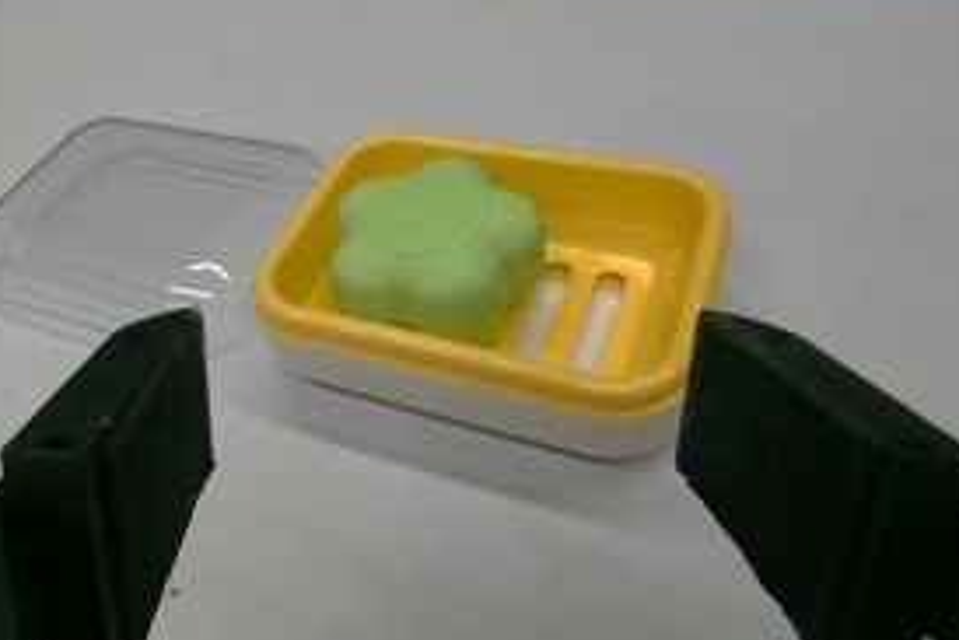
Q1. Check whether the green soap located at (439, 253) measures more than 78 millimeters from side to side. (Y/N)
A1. N

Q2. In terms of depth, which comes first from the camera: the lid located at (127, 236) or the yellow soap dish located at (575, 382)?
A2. yellow soap dish

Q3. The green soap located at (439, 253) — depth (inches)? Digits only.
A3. 8.3

